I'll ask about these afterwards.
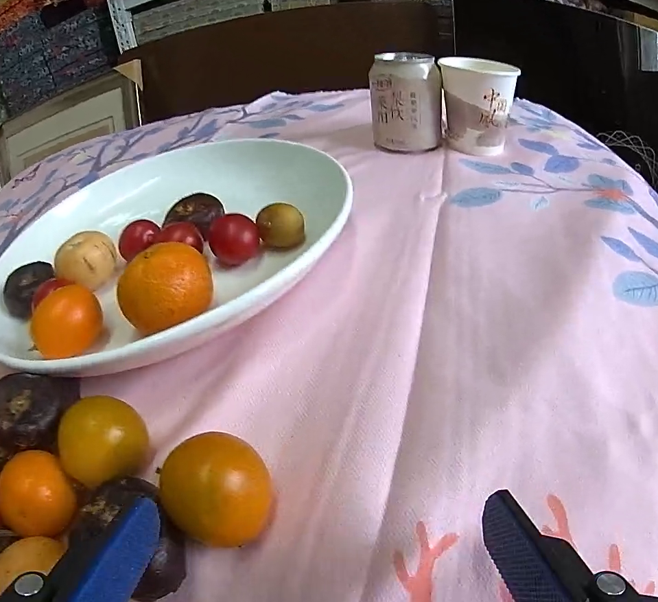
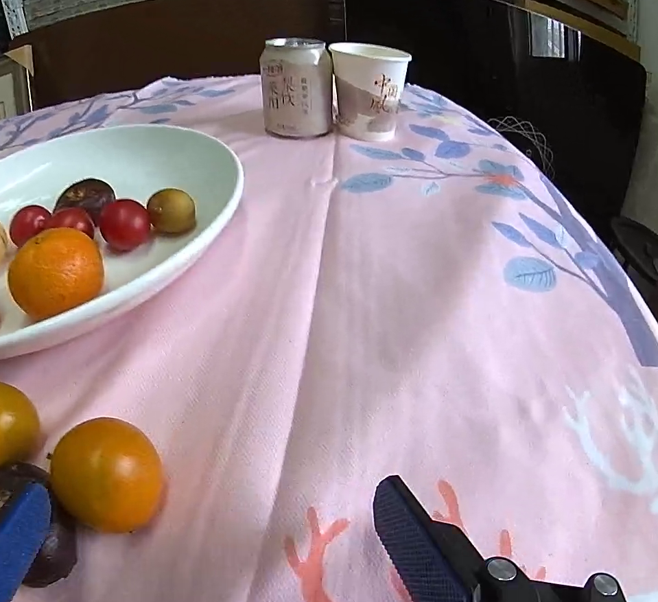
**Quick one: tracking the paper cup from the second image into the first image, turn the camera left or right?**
Right

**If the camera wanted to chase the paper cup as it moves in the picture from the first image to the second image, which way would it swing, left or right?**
Left

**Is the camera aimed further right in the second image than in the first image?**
Yes

